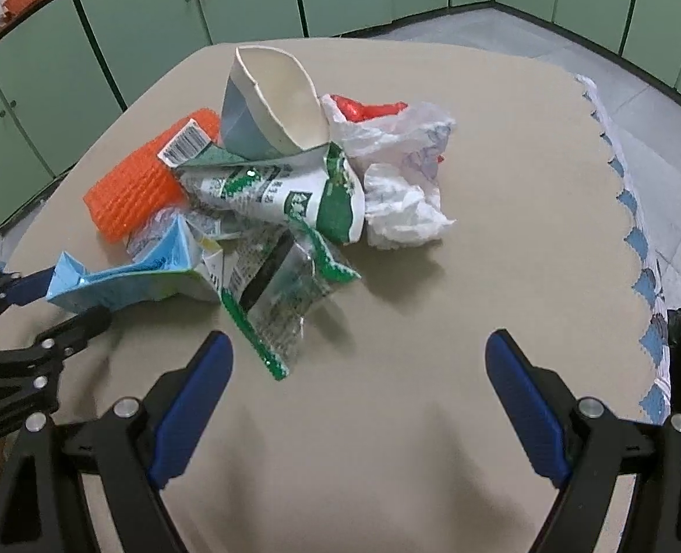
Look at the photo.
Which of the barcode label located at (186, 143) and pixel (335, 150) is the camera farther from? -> The barcode label located at (186, 143)
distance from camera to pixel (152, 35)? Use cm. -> 100.9 cm
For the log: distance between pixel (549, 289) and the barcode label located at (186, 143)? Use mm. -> 248 mm
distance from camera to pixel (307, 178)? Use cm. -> 18.2 cm
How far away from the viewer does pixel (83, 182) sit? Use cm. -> 30.4 cm
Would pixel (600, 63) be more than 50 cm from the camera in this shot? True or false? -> True
